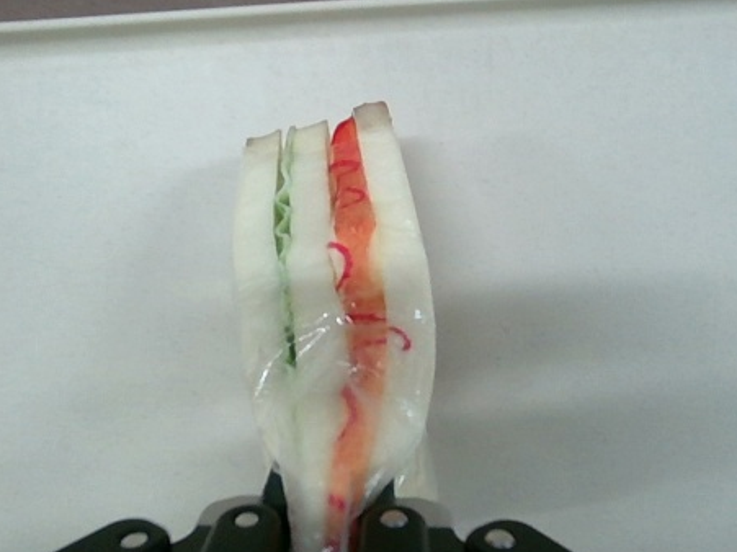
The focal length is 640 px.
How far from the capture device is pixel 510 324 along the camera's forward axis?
24.9 centimetres

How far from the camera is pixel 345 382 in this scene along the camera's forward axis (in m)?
0.14

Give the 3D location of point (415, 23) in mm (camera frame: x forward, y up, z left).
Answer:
(234, 94, -18)

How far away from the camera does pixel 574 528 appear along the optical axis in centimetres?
26.0

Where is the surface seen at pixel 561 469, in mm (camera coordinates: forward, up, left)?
(257, -79, -79)

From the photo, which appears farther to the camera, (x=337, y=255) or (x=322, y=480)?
(x=337, y=255)

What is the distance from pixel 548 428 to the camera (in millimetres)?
255

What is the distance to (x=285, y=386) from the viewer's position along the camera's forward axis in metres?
0.14

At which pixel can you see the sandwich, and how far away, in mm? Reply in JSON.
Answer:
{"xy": [334, 342], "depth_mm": 145}

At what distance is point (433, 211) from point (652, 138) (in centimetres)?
9.1

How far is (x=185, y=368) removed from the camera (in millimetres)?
245

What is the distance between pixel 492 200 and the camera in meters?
0.24

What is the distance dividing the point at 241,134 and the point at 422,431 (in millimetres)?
141

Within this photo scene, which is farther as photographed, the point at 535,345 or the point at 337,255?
the point at 535,345

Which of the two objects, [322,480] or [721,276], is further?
[721,276]

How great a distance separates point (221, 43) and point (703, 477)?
25.9 cm

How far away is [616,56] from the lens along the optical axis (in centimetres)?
23.9

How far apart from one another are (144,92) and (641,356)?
21.7cm

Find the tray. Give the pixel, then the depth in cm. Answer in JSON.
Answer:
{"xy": [644, 226], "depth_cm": 24.7}
